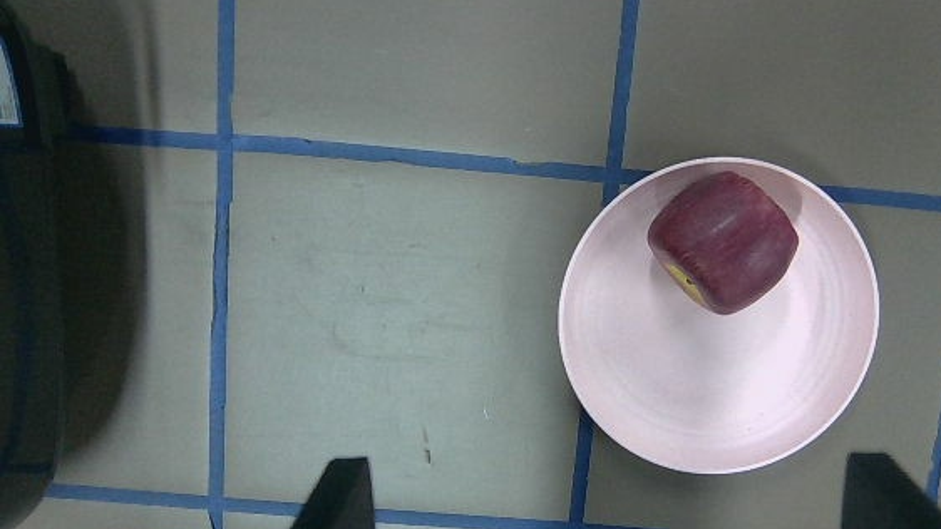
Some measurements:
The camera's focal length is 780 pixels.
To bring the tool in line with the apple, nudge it right.
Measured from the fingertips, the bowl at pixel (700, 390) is 0.36 m away.
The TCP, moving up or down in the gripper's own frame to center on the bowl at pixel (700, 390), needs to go 0.10 m down.
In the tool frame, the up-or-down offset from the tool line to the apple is 0.01 m up.
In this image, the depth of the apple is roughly 0.42 m.
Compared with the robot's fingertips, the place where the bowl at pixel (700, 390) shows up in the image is higher.
